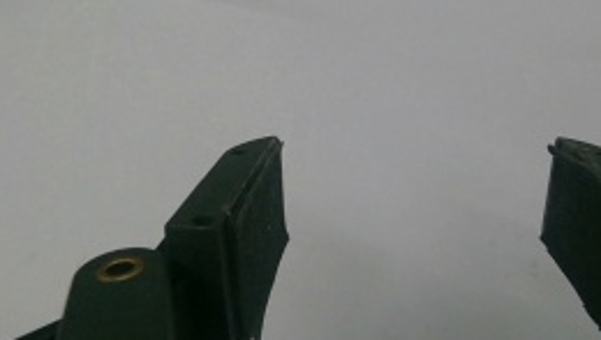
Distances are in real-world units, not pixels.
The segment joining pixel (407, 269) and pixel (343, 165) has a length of 0.05 m.
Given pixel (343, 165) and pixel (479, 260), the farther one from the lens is pixel (343, 165).
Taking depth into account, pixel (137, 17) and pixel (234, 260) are 0.25 m apart.
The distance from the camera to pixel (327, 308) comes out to 0.15 m.
